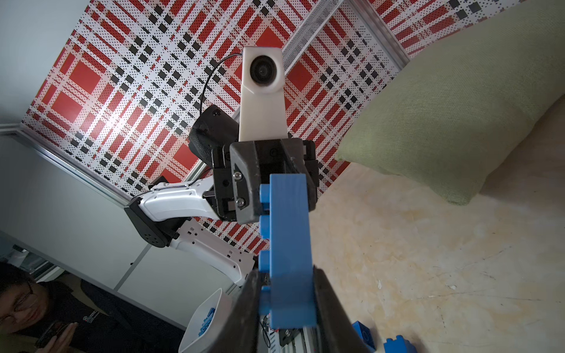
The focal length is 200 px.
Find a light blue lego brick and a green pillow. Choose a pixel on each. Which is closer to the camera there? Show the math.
Light blue lego brick: pixel (293, 304), depth ~ 8.5 cm
Green pillow: pixel (436, 131), depth ~ 31.8 cm
Comparison: 8.5 < 31.8
Closer to the camera: light blue lego brick
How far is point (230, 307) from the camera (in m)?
0.773
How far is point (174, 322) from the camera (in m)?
0.956
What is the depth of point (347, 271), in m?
0.456
